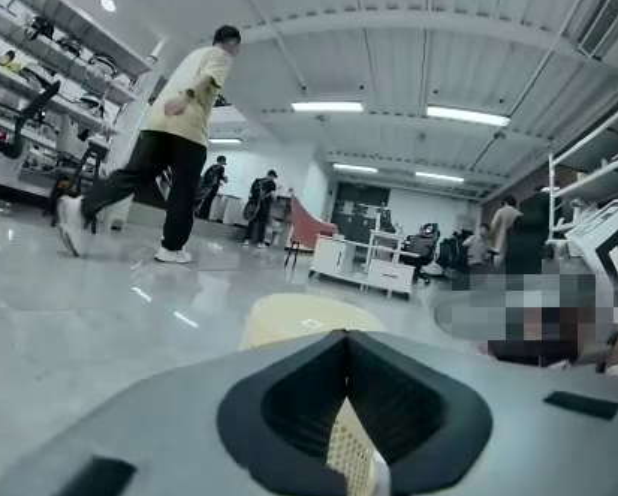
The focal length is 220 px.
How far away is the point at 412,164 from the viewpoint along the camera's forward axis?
197.09 inches

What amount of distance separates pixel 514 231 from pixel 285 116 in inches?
181.59

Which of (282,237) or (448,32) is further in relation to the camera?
(282,237)

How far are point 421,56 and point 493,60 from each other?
3.049ft

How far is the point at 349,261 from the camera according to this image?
7.173ft

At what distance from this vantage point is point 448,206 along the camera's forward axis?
502.7 cm

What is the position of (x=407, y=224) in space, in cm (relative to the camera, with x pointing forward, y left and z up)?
(524.9, -245.9, 56.9)

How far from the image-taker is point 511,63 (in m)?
1.51

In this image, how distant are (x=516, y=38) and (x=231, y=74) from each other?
432.0cm

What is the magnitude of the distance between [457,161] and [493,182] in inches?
46.43

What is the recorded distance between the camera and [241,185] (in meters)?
5.58

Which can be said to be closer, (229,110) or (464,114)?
(464,114)

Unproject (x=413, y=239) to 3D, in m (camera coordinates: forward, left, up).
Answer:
(4.113, -2.044, 0.146)

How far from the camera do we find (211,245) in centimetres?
298.6

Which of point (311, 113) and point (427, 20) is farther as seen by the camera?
point (311, 113)

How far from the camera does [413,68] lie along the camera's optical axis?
2.25 meters

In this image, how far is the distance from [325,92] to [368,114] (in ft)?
3.04

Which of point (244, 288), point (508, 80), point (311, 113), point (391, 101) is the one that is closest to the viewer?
point (244, 288)

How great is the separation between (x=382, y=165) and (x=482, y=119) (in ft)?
9.83

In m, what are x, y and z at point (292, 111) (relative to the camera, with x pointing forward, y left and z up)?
(4.218, 0.410, 2.832)

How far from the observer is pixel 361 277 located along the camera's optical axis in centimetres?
206.0

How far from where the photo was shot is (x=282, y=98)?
12.579 feet

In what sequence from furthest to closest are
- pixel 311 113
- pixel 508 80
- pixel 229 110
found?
1. pixel 229 110
2. pixel 311 113
3. pixel 508 80
